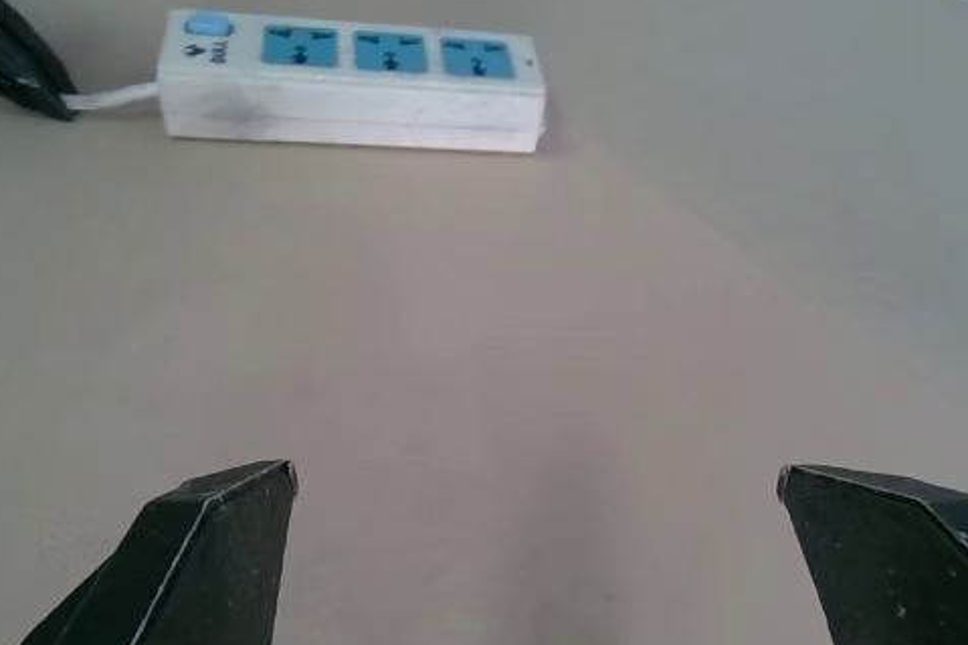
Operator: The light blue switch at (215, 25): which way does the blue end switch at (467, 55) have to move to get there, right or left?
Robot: left
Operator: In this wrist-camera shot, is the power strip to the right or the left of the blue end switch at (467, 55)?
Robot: left
